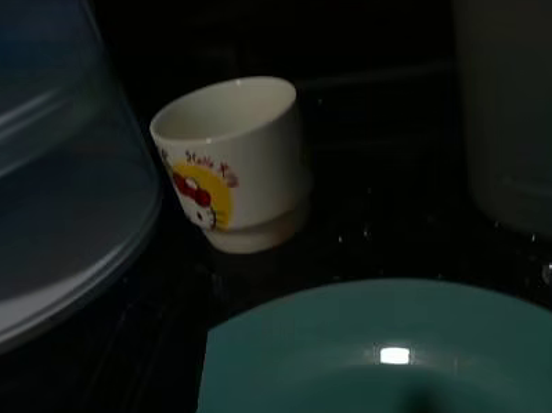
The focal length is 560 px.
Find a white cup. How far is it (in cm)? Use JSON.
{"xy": [230, 137], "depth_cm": 30.4}
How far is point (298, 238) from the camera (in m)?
0.354
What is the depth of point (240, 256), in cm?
34.9
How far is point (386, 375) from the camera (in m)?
0.232
